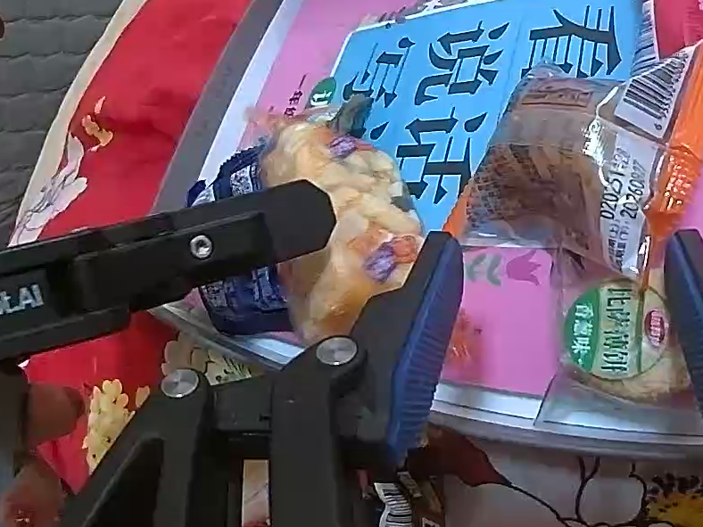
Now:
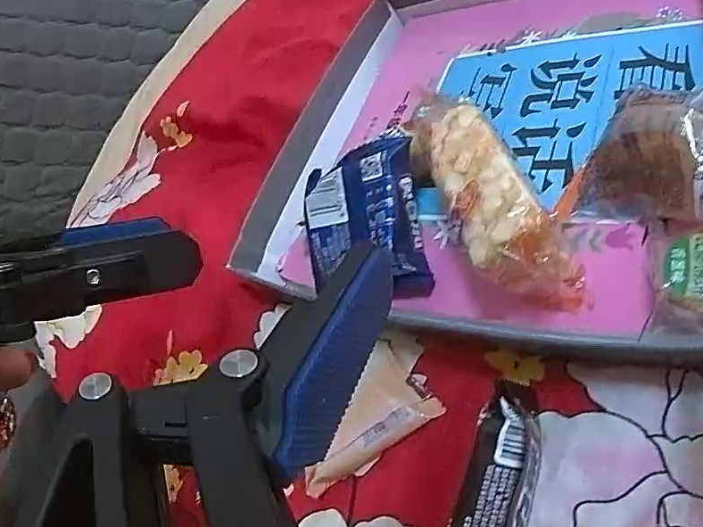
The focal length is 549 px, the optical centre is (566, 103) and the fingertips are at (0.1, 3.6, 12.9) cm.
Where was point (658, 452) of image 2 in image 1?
out of view
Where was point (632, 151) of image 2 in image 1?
[525, 166]
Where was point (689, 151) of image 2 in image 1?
[594, 176]
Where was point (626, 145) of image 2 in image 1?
[518, 159]
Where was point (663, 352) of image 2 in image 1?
[573, 435]
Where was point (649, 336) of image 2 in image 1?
[554, 408]
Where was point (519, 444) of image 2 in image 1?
out of view
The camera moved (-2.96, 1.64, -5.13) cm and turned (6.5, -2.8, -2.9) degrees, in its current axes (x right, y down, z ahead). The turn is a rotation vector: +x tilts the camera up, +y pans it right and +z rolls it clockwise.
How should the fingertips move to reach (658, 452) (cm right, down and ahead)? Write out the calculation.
Match in image 1: out of view, so can't triangulate
Depth ≈ 15.3 cm
Right of the camera ≈ 3.0 cm
Down from the camera ≈ 11.5 cm
Offset = (right, down, depth) - fingertips = (3.0, 11.5, 15.3) - (0.1, 3.6, 12.9) = (2.9, 7.9, 2.4) cm
Is that point where the fingertips would close? no
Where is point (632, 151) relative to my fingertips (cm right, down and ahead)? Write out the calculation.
Match in image 1: (525, 166)
Lens distortion: small
Corrected for the turn = (525, 166) rotated by (-6.5, 2.8, 2.9) degrees = (547, 228)
Disparity in x = 547 - 632 = -85 px
Pixels from centre = 547 - 566 = -19 px
Depth = (focal length · move right - pixels from centre · move ahead) / disparity = (549 · (-2.96) - (-19) · (-5.13)) / (-85) = (-1625.04 - 97.47) / (-85) = -1722.51 / (-85) = 20.3 cm
Right of the camera = (x - centre x) · depth / focal length = (632 - 566) · 20.3 / 549 = 2.4 cm
Down from the camera = (y - centre y) · depth / focal length = (151 - 103) · 20.3 / 549 = 1.8 cm
Offset = (right, down, depth) - fingertips = (2.4, 1.8, 20.3) - (0.1, 3.6, 12.9) = (2.3, -1.8, 7.4) cm
Is that point where the fingertips would close? no
